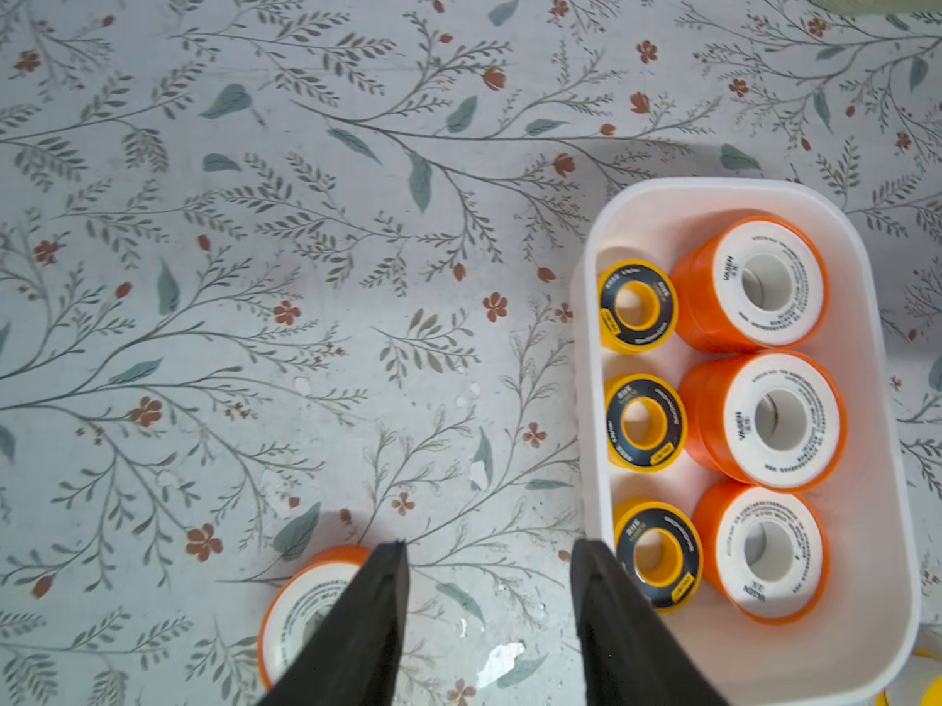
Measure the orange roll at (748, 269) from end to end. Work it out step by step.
Actual size ≈ 6.9 cm
Edges: (743, 220), (756, 348)
Size in the image = √((756 − 743)² + (348 − 220)²) = 129 px
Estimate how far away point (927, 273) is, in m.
0.306
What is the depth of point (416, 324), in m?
0.262
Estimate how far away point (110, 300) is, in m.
0.244
